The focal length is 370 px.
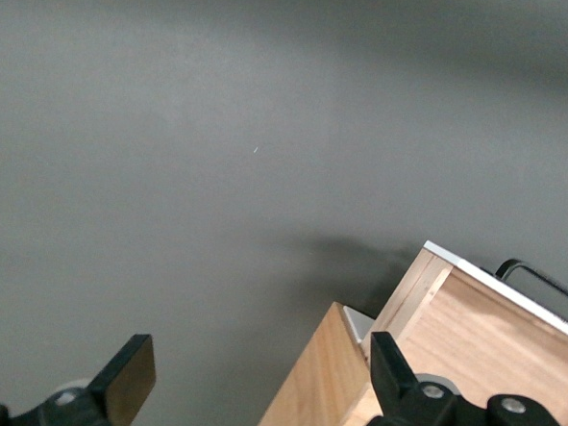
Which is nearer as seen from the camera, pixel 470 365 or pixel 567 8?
pixel 470 365

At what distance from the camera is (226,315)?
1.862 feet

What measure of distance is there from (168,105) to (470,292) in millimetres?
454

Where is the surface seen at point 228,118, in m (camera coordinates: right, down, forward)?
(-0.076, -0.129, 0.513)

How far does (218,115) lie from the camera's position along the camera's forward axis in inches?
20.15

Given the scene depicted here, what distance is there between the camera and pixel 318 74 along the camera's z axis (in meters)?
0.505

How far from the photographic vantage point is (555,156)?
21.02 inches

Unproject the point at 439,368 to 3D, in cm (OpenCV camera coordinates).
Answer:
(19.3, 19.2, 45.4)

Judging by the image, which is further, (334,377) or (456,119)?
(456,119)

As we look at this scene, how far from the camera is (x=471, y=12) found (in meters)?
0.495

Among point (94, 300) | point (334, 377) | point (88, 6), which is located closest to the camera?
point (334, 377)

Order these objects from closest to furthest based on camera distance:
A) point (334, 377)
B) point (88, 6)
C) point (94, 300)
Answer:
point (334, 377) → point (88, 6) → point (94, 300)

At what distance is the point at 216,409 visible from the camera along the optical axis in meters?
0.598

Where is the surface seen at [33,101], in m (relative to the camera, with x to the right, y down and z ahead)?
(-0.338, -0.150, 0.502)

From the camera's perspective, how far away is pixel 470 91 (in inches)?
20.25

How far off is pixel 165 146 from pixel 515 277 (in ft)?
1.833

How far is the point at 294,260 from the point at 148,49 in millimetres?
352

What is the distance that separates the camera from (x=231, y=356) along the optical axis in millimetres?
581

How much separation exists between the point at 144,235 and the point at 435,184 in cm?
42.9

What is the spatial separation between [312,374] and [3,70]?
0.579 metres

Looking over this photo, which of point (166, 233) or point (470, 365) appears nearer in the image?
point (470, 365)

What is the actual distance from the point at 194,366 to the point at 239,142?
0.354 metres

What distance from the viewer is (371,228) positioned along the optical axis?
54.7 centimetres
